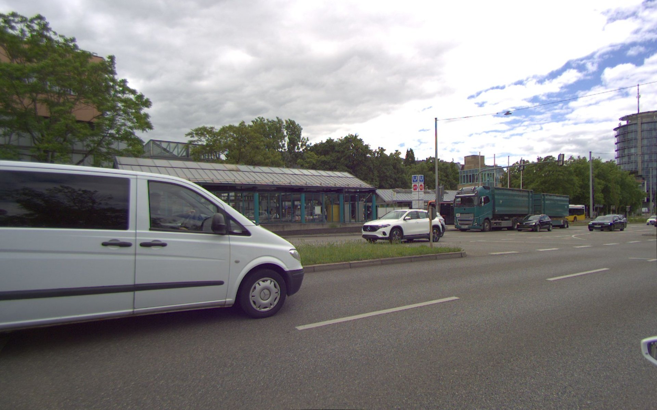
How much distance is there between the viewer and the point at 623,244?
1438 cm

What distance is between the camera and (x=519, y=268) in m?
8.28

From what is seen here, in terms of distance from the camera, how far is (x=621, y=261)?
958cm

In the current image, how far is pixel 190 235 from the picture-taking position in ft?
13.3

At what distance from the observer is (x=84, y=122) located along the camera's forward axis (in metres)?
25.5

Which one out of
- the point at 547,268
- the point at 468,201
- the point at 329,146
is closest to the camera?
the point at 547,268

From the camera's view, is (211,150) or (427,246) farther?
(211,150)

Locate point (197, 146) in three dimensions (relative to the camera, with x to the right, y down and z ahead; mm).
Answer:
(-12346, -5464, 31182)

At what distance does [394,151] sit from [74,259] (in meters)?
74.9

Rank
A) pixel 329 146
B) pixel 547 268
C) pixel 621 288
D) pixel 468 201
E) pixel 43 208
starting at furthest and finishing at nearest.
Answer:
pixel 329 146 > pixel 468 201 > pixel 547 268 > pixel 621 288 > pixel 43 208

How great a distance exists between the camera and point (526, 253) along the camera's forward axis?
11.1 metres

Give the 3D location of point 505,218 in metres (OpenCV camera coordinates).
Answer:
(16.21, 0.98, 31.32)

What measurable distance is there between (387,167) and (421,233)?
5323 cm

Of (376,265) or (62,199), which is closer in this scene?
(62,199)

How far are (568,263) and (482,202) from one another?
21.6m

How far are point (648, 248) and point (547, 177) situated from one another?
6568 centimetres

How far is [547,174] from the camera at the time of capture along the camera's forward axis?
6970 centimetres

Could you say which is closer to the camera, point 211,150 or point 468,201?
point 468,201

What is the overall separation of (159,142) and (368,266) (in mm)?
31075

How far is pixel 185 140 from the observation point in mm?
34146

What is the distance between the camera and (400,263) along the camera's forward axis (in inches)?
342

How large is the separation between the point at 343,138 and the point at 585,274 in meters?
59.9

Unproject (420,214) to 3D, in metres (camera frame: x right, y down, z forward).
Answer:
(4.30, 0.32, 16.28)
